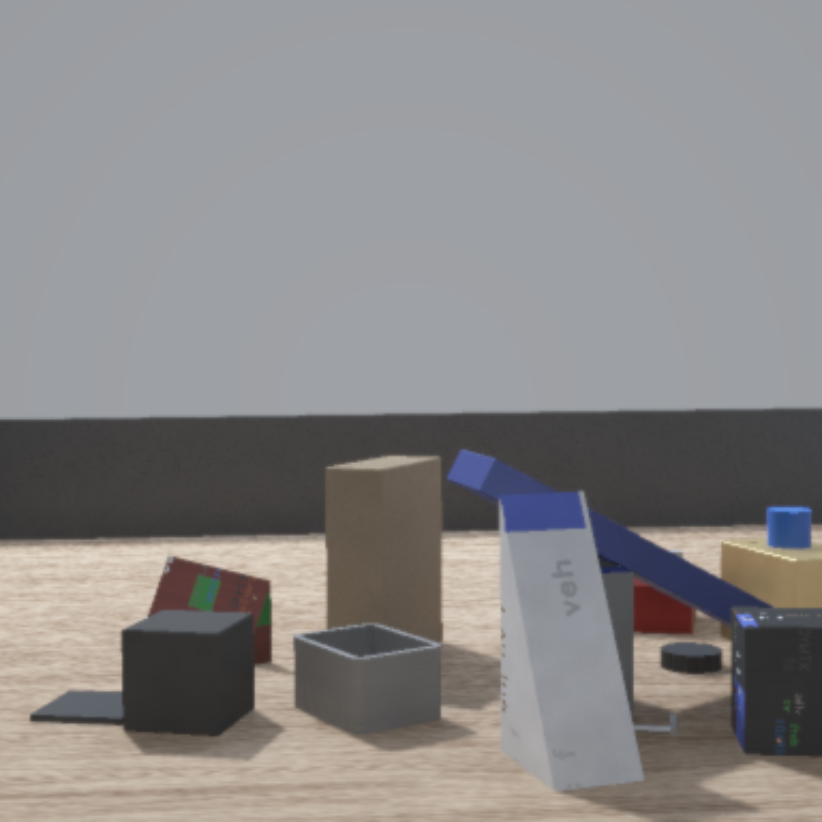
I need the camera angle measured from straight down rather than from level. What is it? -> ~87°
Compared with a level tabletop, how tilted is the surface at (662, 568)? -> ~89°
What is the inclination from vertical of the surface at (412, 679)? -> ~0°
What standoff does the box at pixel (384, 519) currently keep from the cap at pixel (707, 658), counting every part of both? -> ~5.9 inches
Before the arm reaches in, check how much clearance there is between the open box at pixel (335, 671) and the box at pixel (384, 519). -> ~1.8 inches
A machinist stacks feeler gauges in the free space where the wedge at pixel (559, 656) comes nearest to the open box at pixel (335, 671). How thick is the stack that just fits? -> ~2.5 inches
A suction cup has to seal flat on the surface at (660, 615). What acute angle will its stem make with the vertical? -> ~90°
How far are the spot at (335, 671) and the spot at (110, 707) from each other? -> ~5.1 inches
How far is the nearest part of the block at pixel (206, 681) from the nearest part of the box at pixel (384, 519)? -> ~4.0 inches
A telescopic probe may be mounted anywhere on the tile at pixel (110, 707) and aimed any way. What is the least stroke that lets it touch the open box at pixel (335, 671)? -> ~3.2 inches
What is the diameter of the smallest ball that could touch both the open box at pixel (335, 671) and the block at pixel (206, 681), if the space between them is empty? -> ~0.9 inches
